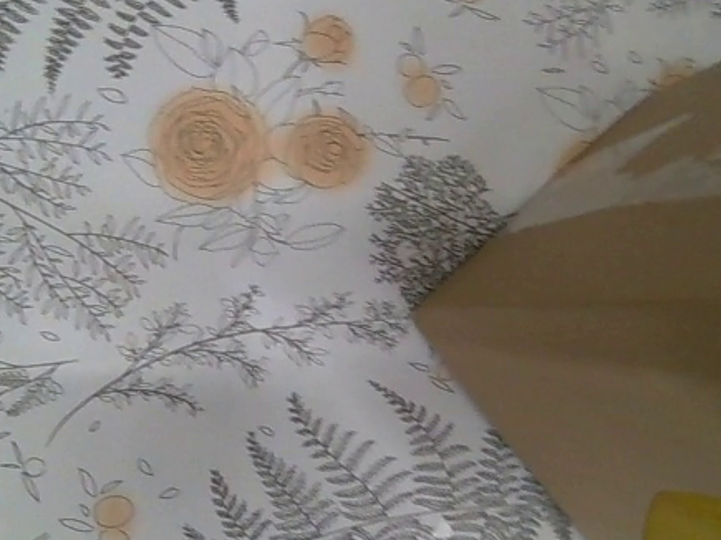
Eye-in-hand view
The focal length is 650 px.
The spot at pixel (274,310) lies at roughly 0.225 metres from the camera.
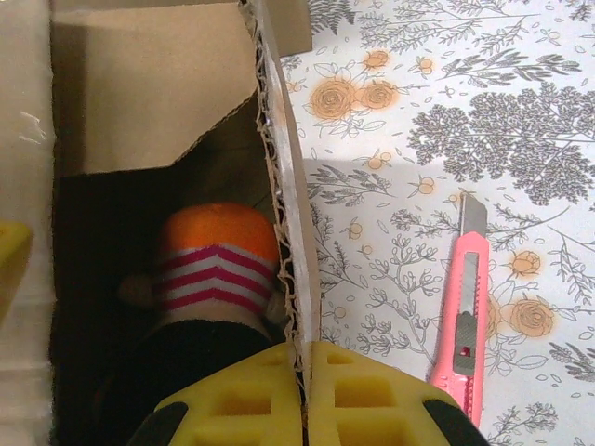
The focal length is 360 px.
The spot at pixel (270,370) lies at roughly 0.077 metres from the camera.
